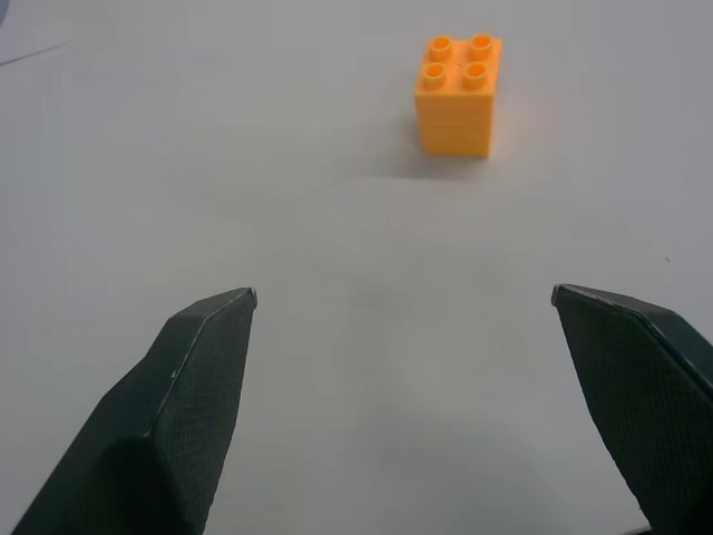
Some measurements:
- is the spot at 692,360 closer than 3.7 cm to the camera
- no
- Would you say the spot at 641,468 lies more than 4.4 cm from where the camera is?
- yes
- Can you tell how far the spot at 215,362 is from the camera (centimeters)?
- 7.4 cm
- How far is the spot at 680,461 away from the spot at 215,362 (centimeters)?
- 7.2 cm
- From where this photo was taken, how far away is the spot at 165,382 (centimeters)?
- 6.1 cm
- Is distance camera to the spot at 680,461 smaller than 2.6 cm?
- no
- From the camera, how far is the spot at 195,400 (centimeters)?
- 6.6 cm
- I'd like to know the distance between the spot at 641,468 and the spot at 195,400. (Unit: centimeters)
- 7.1 cm
